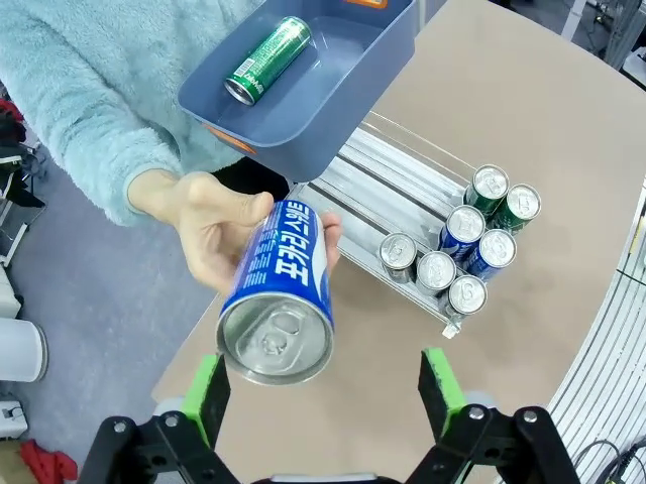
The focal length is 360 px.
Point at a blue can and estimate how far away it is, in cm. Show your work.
Pixel: (462, 229)
Opposite edges: (446, 222), (477, 242)
Span in pixels = sqrt((477 - 446)**2 + (242 - 222)**2) = 37 px
True span ~ 4.8 cm
Depth = focal length * true span / span in pixels = 360 * 4.8 / 37 = 46.7 cm
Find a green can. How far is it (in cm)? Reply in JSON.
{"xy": [281, 47], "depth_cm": 41.6}
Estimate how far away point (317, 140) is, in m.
0.356
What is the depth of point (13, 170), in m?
1.688
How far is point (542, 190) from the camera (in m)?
0.581
